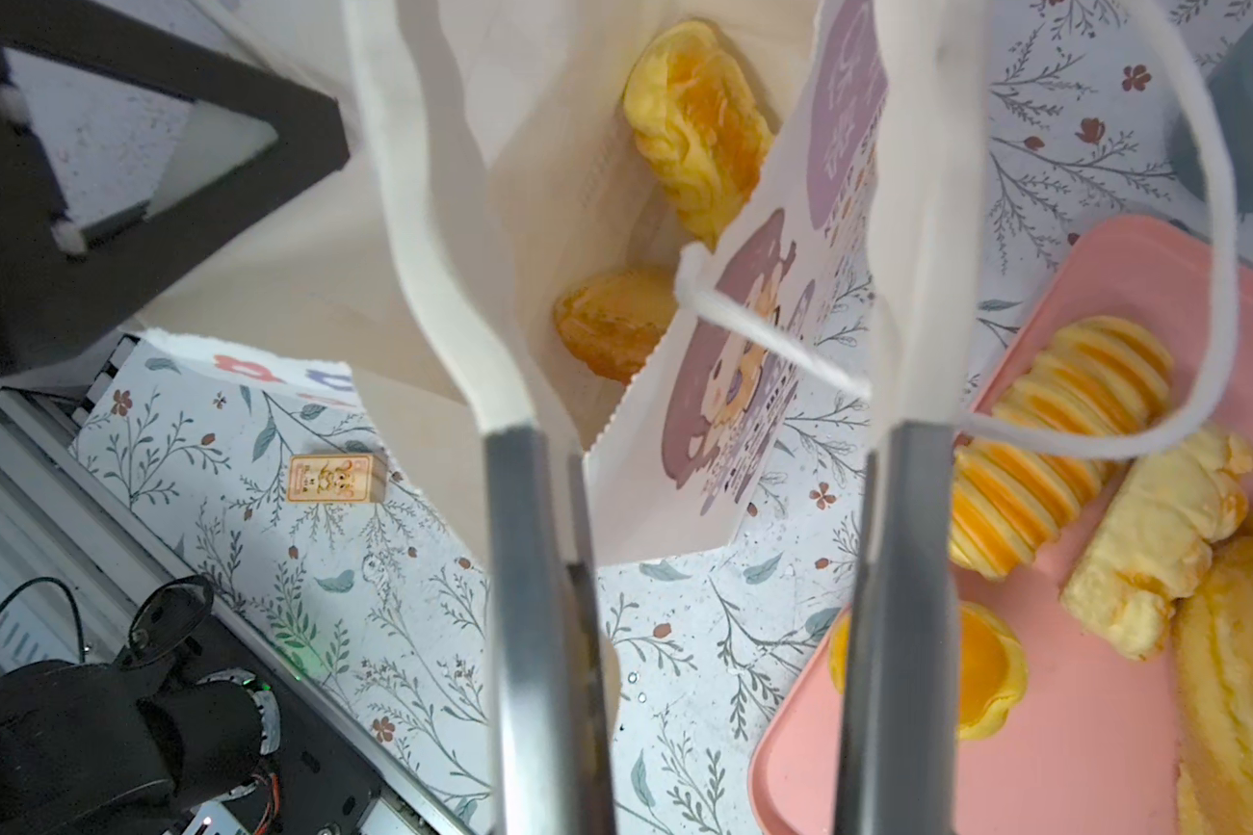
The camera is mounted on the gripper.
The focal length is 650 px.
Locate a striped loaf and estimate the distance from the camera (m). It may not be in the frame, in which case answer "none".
column 1057, row 424, 0.322 m

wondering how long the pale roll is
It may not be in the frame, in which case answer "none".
0.104 m

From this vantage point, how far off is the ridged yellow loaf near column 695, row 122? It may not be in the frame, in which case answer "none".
0.261 m

